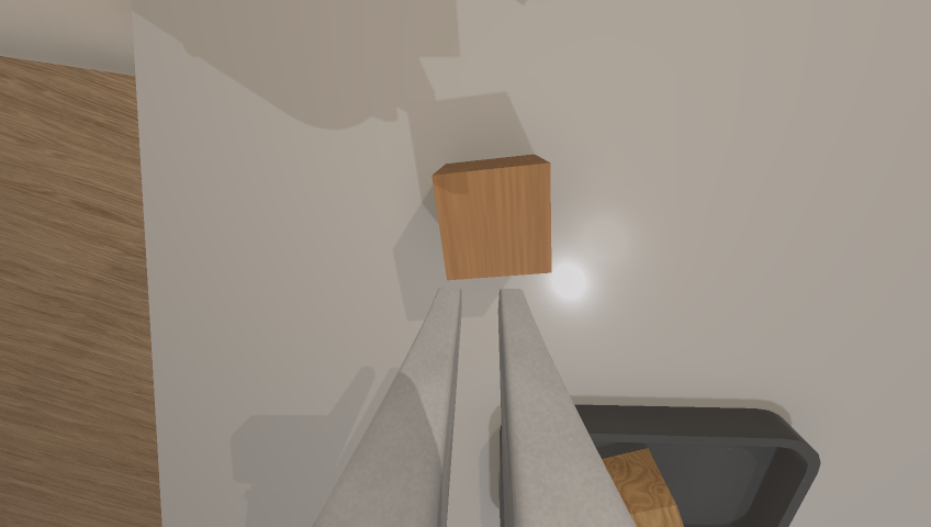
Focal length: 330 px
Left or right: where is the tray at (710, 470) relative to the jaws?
Right.

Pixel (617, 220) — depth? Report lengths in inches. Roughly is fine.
Roughly 7 inches.

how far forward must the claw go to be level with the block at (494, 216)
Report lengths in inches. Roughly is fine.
Roughly 2 inches.

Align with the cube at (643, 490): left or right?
Right.

